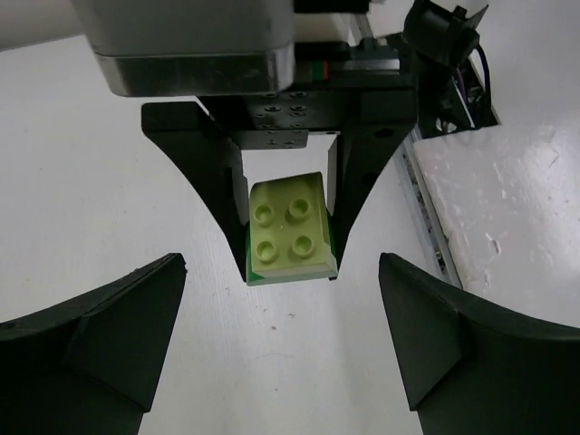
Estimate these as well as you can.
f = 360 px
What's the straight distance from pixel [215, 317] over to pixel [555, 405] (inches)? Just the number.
16.8
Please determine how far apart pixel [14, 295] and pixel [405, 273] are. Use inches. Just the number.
21.9
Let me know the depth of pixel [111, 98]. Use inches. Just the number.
22.8
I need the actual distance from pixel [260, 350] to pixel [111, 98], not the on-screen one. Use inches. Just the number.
18.4
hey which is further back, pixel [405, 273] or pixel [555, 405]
pixel [405, 273]
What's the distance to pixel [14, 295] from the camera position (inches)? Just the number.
18.7
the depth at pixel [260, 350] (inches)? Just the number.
17.0
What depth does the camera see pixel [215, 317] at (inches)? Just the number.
17.6
